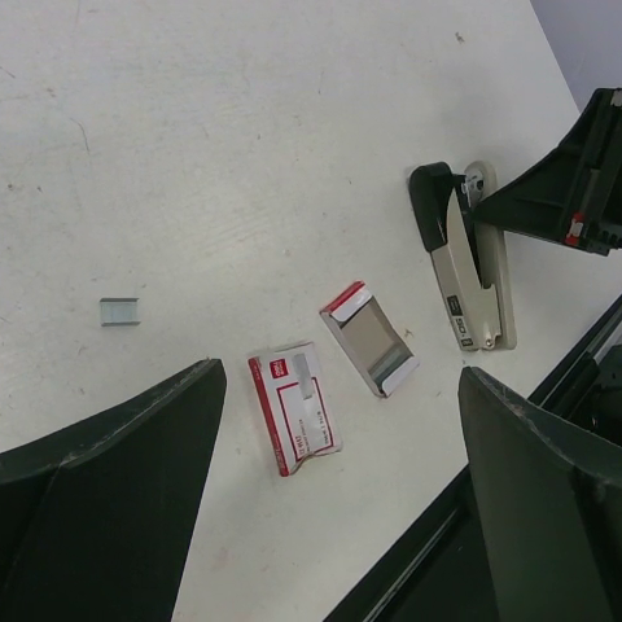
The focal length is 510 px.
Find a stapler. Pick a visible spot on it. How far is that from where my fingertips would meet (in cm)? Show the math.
Where the fingertips would meet: at (339, 375), depth: about 14.9 cm
Stapler: at (467, 249), depth: about 38.1 cm
Forward = object depth - fingertip depth = 38.1 - 14.9 = 23.2 cm
Right of the fingertips: about 8.8 cm
Down from the fingertips: about -6.7 cm
Total distance = sqrt(forward^2 + right^2 + down^2) = sqrt(23.2^2 + 8.8^2 + (-6.7)^2) = 25.7 cm
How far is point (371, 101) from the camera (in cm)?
39.2
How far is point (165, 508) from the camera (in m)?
0.11
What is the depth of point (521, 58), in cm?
55.2
